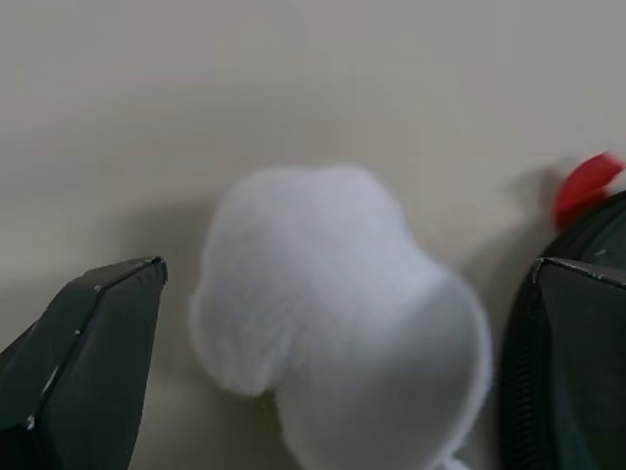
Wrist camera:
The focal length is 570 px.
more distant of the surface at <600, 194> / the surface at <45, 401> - the surface at <600, 194>
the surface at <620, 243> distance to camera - 0.140m
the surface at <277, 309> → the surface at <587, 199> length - 0.104m
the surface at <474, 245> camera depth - 0.157m
